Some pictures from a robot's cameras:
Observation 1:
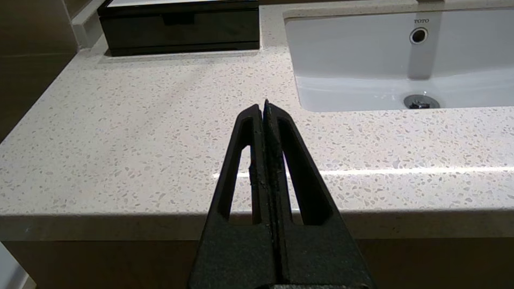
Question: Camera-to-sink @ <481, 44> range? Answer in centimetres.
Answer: The camera sees the sink @ <481, 44> at a depth of 63.8 cm.

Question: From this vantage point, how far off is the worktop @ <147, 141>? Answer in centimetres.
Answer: Looking through the camera, the worktop @ <147, 141> is about 34.4 cm away.

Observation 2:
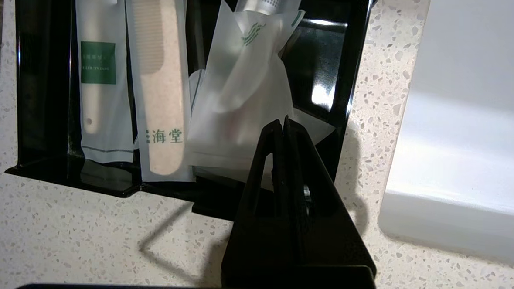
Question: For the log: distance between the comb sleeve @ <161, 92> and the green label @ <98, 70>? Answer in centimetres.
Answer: A string stretched from the comb sleeve @ <161, 92> to the green label @ <98, 70> would measure 5.5 cm.

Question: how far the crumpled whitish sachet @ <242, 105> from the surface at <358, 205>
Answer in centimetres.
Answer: The segment joining the crumpled whitish sachet @ <242, 105> and the surface at <358, 205> has a length of 11.7 cm.

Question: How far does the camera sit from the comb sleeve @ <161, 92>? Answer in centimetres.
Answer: The camera sees the comb sleeve @ <161, 92> at a depth of 18.2 cm.

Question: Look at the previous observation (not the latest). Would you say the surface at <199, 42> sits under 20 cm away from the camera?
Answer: No

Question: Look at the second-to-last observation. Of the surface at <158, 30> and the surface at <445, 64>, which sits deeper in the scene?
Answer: Seen from the camera, of the surface at <158, 30> and the surface at <445, 64> the further one is the surface at <445, 64>.

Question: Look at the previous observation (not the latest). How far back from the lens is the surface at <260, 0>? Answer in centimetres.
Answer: The z-distance from the camera to the surface at <260, 0> is 63.8 cm.

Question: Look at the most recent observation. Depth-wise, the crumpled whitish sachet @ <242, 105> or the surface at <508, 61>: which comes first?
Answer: The nearer to the camera, of the crumpled whitish sachet @ <242, 105> and the surface at <508, 61>, is the crumpled whitish sachet @ <242, 105>.

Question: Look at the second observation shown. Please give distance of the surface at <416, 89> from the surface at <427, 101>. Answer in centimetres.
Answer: Going straight from the surface at <416, 89> to the surface at <427, 101> covers 1.2 cm.

